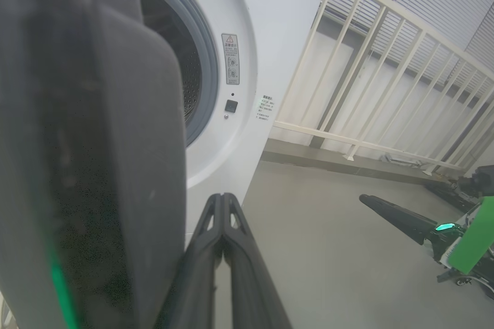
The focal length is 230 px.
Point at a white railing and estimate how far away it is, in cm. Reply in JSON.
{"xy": [408, 121], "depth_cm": 140.1}
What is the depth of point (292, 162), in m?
1.426
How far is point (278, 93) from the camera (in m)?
0.424
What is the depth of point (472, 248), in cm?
18.3
